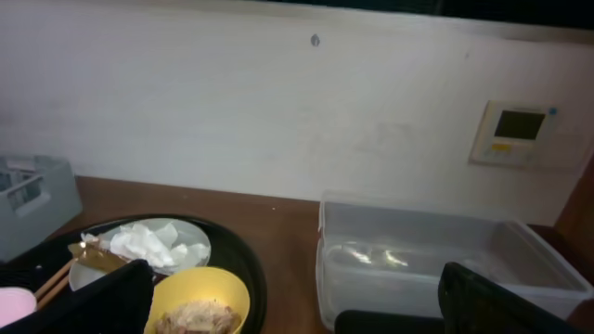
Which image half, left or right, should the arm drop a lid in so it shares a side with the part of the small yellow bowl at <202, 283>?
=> left
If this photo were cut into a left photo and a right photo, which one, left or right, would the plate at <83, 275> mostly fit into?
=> left
